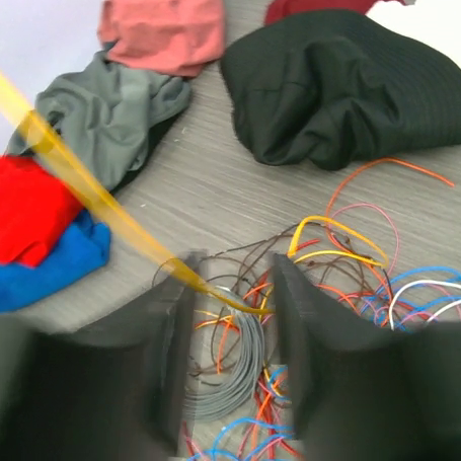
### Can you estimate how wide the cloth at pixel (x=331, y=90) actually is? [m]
About 0.226m

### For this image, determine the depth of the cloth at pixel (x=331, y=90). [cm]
About 40.2cm

